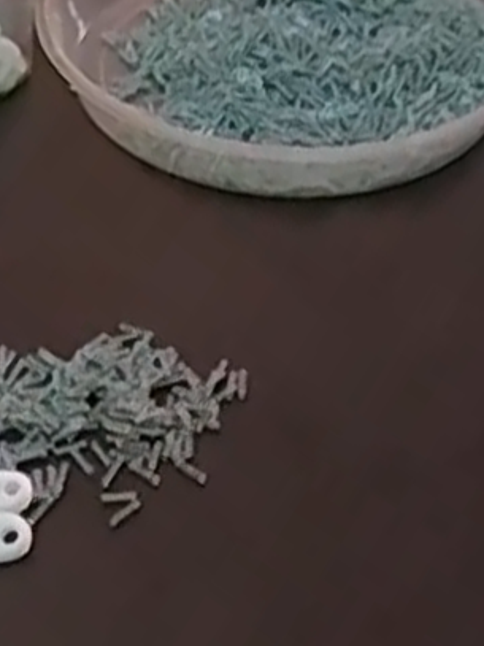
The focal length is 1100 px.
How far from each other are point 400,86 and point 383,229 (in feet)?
0.294

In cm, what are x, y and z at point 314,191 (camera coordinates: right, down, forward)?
(3.1, -5.6, 46.9)

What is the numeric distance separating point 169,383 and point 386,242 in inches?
4.60

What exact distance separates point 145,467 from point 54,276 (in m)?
0.099

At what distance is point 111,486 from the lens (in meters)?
0.363

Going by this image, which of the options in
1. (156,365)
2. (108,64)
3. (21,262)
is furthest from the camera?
(108,64)

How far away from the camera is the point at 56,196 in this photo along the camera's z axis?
0.468 meters

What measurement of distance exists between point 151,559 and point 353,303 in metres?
0.135

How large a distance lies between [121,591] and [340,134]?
24.0cm

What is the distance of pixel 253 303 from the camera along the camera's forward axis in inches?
16.85

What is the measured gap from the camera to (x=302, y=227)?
458mm

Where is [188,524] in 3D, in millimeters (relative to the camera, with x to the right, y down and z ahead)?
(-18, 65, 357)

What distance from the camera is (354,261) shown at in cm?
44.2

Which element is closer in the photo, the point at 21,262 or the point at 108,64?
the point at 21,262

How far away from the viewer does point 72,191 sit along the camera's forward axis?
0.469 metres

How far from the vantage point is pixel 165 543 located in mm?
352

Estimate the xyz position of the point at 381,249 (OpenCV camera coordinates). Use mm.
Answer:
(57, -30, 448)

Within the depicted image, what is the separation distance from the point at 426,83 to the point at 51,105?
17.4 centimetres

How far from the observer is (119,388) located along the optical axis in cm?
38.7

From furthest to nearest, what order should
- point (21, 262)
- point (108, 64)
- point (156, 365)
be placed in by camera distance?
1. point (108, 64)
2. point (21, 262)
3. point (156, 365)

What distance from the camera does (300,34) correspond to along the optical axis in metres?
0.536

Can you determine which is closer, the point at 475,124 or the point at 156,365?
the point at 156,365
